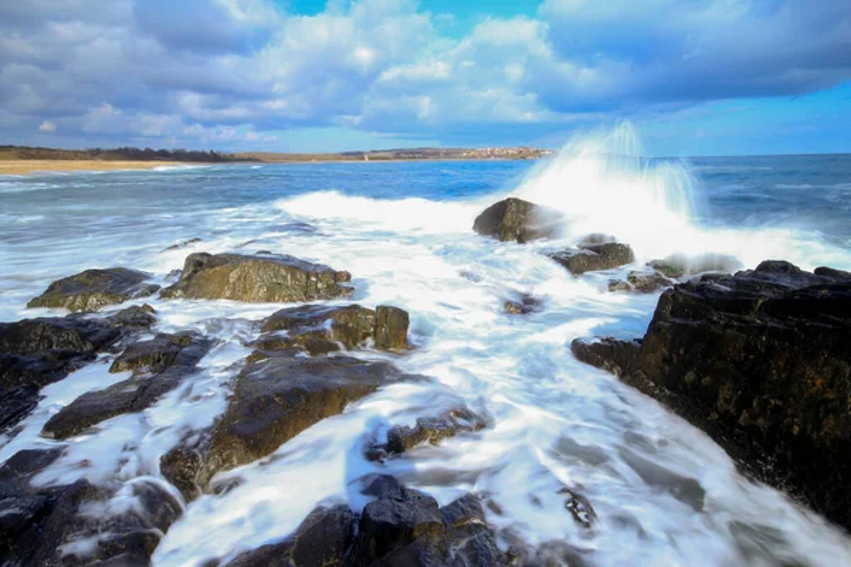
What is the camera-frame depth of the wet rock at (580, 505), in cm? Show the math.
Edge pixels: (563, 487), (592, 526)
Physical size across the view ≈ 31.7 cm
Apparent size = √((592 - 563)² + (526 - 487)²) = 49 px
Focal length ≈ 460 px
Depth = focal length × physical size / apparent size = 460 × 31.7 / 49 = 297.6 cm
